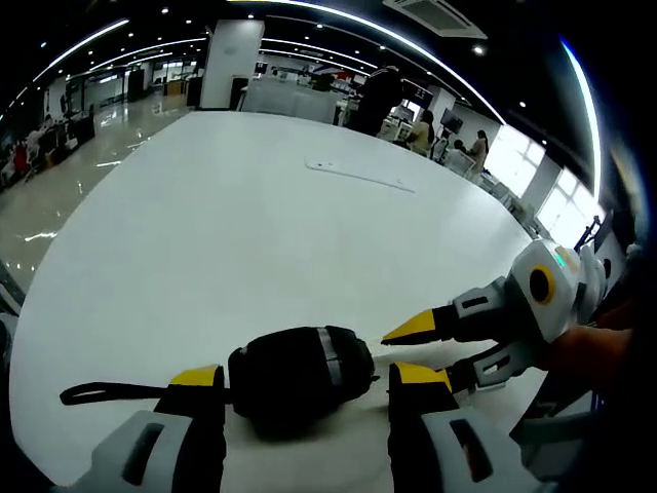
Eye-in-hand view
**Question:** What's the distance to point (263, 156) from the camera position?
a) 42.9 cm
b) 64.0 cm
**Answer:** a) 42.9 cm

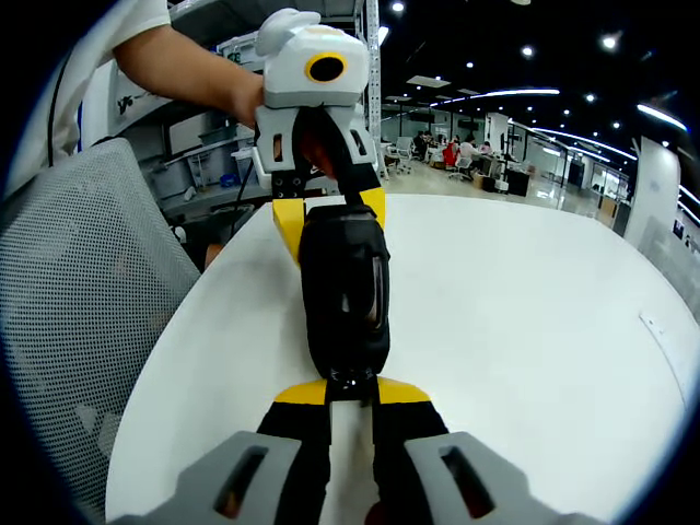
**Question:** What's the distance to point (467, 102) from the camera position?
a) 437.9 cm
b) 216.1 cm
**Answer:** a) 437.9 cm

